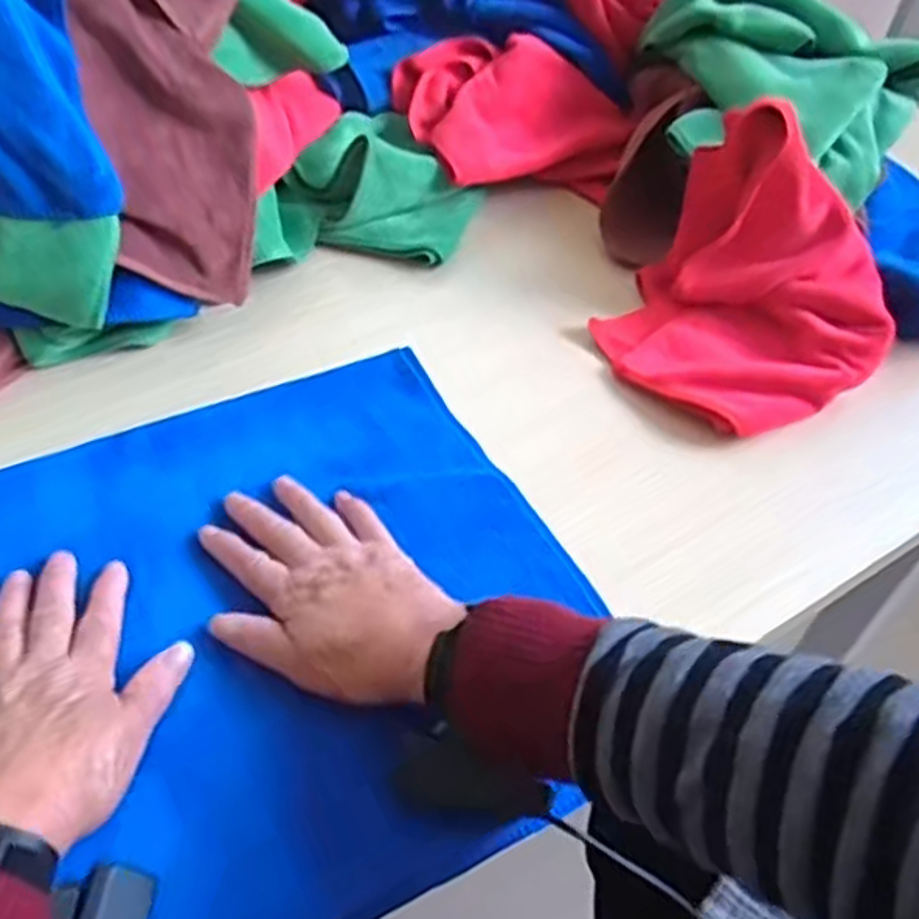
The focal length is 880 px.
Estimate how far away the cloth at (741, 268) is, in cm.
63.5
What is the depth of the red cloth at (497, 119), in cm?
80.2
